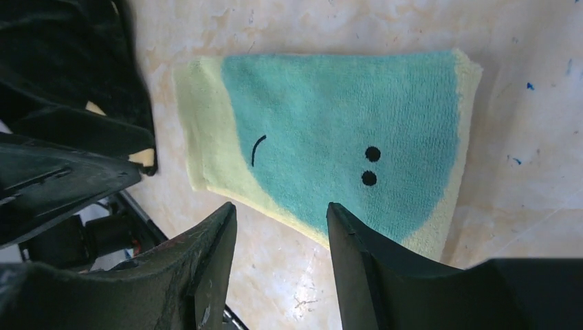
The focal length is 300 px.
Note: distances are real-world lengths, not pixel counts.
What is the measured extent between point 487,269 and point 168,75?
373 millimetres

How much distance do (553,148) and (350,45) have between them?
4.68 inches

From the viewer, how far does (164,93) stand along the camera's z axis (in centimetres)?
36.2

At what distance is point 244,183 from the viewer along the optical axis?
0.837 ft

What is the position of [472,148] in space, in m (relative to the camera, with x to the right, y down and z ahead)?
(0.093, -0.009, 0.151)

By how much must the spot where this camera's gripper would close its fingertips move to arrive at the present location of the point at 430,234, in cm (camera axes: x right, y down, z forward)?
(7.7, 1.5, 0.7)

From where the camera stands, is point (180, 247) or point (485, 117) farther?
point (485, 117)

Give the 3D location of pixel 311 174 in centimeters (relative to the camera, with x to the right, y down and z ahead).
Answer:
(1.4, 0.5, 20.3)

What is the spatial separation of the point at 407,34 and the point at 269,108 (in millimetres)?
102

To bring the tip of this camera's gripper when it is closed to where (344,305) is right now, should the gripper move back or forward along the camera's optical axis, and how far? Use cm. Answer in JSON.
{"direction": "back", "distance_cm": 3.7}

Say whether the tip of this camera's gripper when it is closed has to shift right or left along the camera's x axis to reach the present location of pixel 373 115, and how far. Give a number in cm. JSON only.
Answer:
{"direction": "right", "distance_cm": 4.8}

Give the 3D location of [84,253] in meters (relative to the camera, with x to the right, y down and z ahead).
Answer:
(-0.310, 0.129, 0.439)

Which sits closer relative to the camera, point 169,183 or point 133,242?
point 169,183

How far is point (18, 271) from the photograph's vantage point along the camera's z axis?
33mm

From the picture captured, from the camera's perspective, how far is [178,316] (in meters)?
0.070

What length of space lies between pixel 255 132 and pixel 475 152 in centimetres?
14.9

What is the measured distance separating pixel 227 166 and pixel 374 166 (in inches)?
5.64

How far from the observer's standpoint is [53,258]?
40.7cm

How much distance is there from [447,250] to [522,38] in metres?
0.113

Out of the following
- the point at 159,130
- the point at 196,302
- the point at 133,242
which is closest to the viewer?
the point at 196,302

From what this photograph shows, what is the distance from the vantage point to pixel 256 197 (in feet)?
0.818

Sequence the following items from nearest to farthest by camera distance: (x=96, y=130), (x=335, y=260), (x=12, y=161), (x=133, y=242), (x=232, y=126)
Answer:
(x=335, y=260) → (x=12, y=161) → (x=96, y=130) → (x=232, y=126) → (x=133, y=242)

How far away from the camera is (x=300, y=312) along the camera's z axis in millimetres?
266

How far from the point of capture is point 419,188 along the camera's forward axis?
15.3cm

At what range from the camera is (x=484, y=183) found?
15.0 centimetres

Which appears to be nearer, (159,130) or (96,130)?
(96,130)

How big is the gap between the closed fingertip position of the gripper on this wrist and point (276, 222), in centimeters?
12.0
